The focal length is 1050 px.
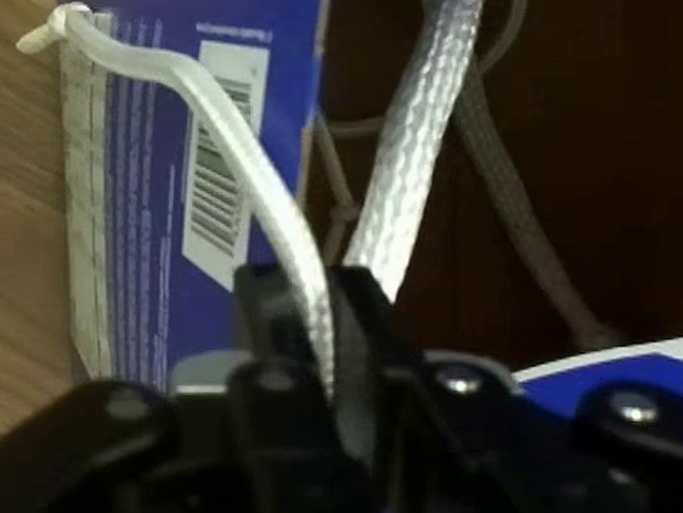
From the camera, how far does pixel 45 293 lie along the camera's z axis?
15.25 inches

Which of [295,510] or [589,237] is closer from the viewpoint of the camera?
[295,510]

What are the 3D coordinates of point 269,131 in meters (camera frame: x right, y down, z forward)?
(-0.012, -0.021, 0.180)

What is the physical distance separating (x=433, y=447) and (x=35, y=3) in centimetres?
28.9

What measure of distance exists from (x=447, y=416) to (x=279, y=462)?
1.08 inches

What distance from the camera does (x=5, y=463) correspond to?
4.18 inches

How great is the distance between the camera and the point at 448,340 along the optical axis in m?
0.459

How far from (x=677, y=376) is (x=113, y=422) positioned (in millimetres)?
210

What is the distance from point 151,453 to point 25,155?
0.930 ft

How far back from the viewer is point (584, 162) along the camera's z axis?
1.525 ft

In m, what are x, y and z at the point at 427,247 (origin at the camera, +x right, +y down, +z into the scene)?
(0.033, -0.004, 0.447)

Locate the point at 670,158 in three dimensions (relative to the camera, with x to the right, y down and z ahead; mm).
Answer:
(128, -40, 455)

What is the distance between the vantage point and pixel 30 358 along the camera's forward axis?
390 mm

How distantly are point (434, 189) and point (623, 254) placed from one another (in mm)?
90

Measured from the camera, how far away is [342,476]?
0.105 meters

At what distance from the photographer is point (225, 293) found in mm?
201

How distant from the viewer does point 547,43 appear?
1.467ft

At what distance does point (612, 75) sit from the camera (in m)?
0.461

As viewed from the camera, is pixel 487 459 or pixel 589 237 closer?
pixel 487 459

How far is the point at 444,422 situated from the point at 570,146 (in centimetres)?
35.1
